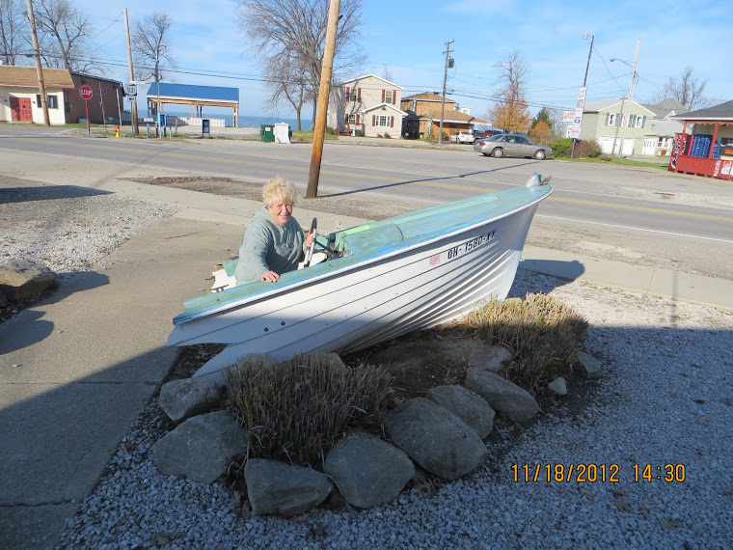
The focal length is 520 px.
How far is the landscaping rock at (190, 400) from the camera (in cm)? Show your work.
Endpoints: (160, 408), (218, 384)
Physical size ≈ 39.3 cm
Size in the image = sqrt((218 - 160)^2 + (408 - 384)^2) = 63 px
Depth = focal length * physical size / size in the image = 520 * 39.3 / 63 = 324.4 cm
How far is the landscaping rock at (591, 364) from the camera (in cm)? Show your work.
Endpoints: (581, 351), (597, 377)
Physical size ≈ 25.3 cm
Size in the image = sqrt((597 - 581)^2 + (377 - 351)^2) = 31 px
Depth = focal length * physical size / size in the image = 520 * 25.3 / 31 = 424.4 cm
